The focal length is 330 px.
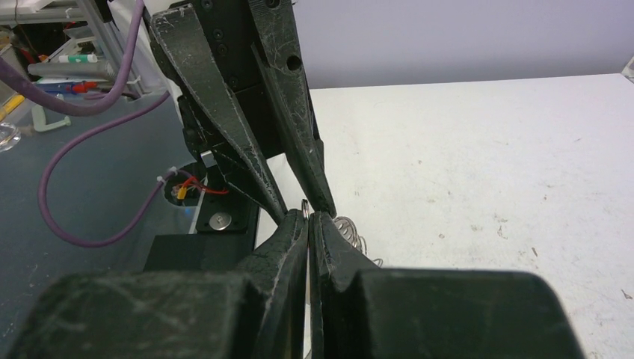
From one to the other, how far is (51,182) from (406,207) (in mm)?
559

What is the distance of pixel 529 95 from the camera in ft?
2.034

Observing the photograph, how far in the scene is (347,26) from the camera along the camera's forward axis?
2.042 feet

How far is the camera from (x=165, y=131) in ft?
1.945

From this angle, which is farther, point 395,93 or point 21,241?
point 395,93

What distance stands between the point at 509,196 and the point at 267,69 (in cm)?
42.3

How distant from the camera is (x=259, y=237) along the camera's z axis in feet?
1.421

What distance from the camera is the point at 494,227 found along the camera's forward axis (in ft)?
1.381

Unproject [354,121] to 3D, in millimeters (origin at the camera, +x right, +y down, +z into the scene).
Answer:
(73, -104, 591)

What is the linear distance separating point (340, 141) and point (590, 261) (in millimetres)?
370

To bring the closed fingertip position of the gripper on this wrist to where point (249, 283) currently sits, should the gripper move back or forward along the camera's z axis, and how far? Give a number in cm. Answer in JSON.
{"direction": "back", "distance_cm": 10.9}

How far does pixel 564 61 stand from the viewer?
0.675 m

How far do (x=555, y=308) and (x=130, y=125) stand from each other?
69.8cm

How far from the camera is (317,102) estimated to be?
641 mm

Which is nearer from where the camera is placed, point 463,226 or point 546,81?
point 463,226

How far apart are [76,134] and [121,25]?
0.247 metres

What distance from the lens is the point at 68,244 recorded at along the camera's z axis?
0.435m

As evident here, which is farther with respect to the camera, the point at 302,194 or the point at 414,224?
the point at 302,194

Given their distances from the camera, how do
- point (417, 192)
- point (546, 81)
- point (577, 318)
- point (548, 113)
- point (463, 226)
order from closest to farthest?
point (577, 318), point (463, 226), point (417, 192), point (548, 113), point (546, 81)

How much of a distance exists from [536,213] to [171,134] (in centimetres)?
59.1

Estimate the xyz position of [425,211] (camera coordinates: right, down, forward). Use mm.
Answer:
(152, 44, 444)

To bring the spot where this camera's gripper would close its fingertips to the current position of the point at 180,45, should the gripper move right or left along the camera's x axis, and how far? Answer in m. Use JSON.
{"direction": "left", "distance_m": 0.060}

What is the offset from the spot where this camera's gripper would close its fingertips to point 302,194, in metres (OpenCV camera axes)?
(-0.015, 0.004, 0.324)

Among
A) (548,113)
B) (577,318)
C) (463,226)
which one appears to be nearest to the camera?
(577,318)

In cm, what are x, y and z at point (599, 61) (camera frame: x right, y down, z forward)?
(59.9, -24.7, 67.6)

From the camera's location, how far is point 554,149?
514mm

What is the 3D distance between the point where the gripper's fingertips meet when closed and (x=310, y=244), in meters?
0.025
